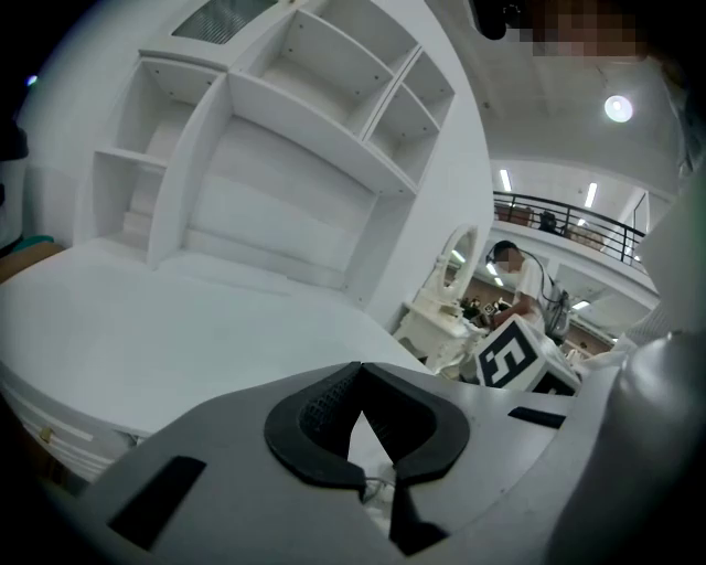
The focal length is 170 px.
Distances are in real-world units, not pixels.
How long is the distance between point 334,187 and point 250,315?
0.601 m

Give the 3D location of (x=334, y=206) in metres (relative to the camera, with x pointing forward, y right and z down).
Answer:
(0.696, -0.097, -0.333)

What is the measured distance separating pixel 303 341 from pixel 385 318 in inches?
36.48

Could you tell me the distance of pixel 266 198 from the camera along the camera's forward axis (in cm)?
54.2

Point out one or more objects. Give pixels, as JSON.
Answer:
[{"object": "person", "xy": [513, 270]}]

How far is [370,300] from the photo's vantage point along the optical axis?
2.256 feet

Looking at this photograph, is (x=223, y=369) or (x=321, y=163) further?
(x=321, y=163)

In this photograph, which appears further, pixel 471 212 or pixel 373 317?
pixel 471 212

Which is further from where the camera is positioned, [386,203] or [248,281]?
[386,203]

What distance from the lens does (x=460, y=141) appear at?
0.921 m

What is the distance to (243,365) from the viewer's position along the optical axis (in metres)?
0.215

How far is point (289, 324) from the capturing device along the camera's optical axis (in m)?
0.381

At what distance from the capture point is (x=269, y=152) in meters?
0.479

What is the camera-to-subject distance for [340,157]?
1.729 ft

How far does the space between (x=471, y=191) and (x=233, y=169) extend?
173.6 cm

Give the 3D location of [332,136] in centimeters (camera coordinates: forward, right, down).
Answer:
(40.6, -7.3, -44.1)

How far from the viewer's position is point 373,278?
694 mm

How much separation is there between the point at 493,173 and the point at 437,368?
566.5cm
